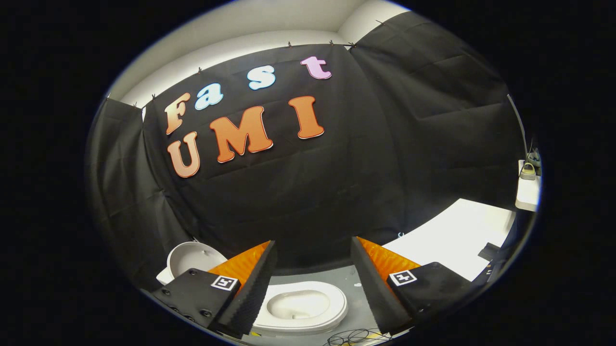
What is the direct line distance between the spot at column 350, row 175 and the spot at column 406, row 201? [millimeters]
542 millimeters
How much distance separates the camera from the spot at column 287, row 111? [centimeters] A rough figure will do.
102 centimeters
